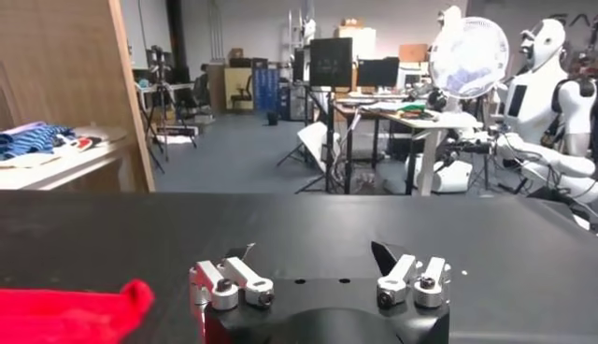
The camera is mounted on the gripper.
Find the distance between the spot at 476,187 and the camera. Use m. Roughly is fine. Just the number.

2.8

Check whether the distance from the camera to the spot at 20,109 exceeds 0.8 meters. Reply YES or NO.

YES

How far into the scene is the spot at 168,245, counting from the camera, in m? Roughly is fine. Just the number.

0.5

